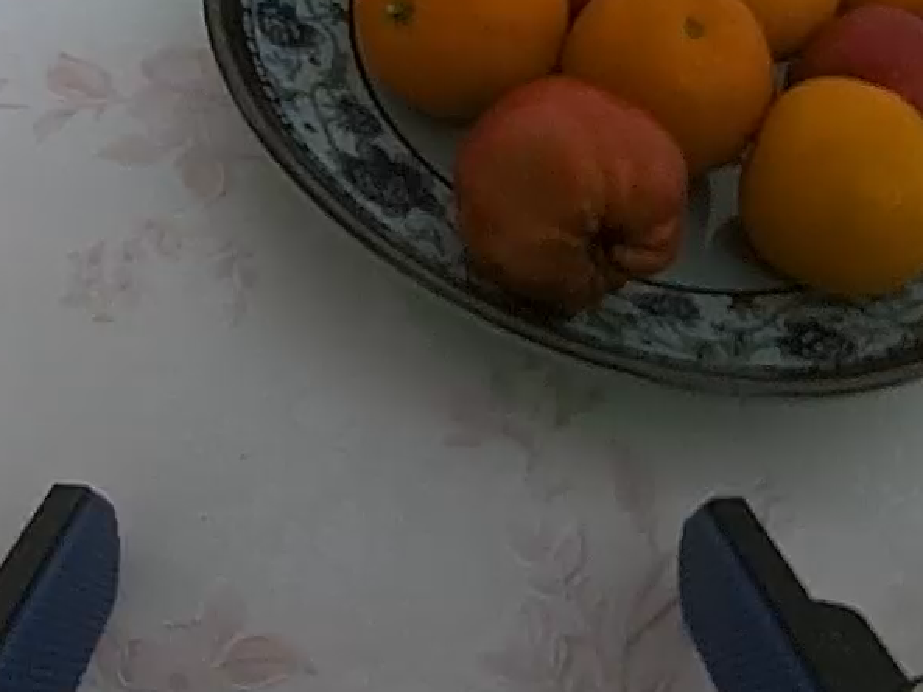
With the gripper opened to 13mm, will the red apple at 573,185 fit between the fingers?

No

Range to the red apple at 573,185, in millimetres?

120mm

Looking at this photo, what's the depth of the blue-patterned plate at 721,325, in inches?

5.5in

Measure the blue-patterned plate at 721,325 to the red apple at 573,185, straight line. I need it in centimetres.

3.9cm

